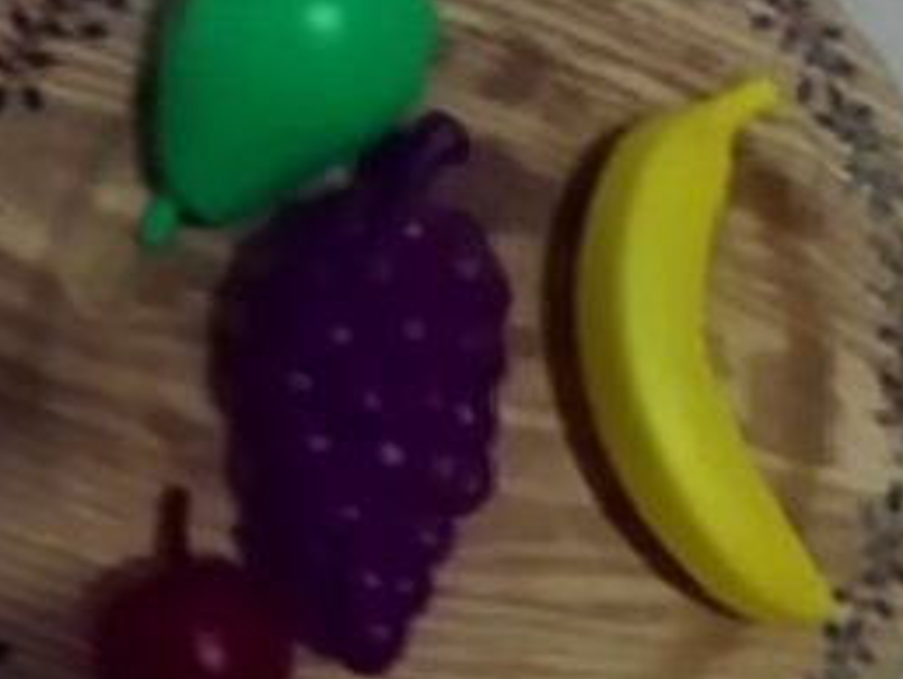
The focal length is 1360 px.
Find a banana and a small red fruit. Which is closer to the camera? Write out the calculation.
Banana: pixel (708, 509), depth ≈ 35.0 cm
Small red fruit: pixel (194, 642), depth ≈ 31.4 cm
Comparison: 31.4 < 35.0
Closer: small red fruit
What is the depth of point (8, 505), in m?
0.336
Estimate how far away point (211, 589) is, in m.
0.317
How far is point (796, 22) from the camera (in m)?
0.380
